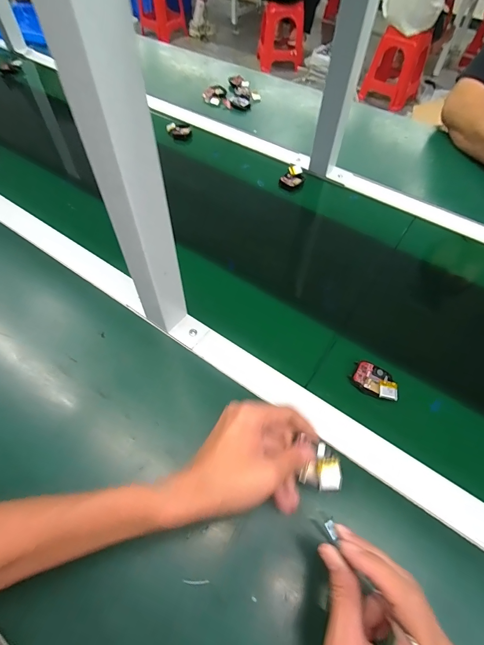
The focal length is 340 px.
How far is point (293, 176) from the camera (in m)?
0.629
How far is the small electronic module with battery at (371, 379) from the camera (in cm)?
41.0
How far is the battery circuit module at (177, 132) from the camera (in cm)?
73.0
